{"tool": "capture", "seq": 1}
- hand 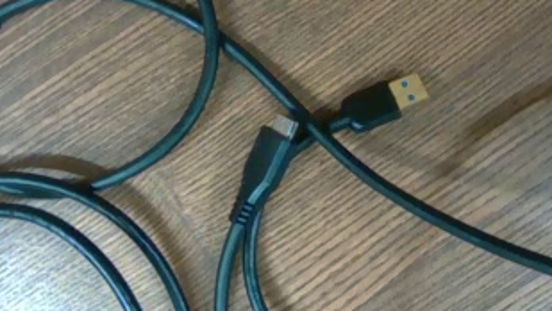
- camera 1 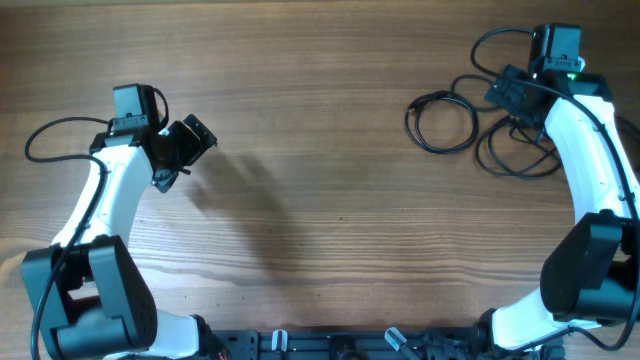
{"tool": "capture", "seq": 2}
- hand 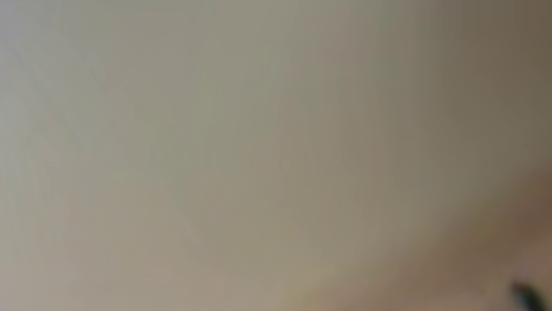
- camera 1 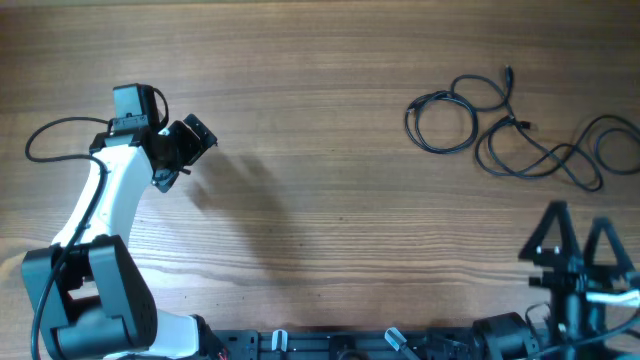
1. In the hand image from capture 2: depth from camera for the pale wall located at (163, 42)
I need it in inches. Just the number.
27
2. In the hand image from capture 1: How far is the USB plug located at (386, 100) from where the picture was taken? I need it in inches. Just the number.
9
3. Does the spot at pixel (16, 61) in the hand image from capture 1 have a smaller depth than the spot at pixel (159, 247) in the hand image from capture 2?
Yes
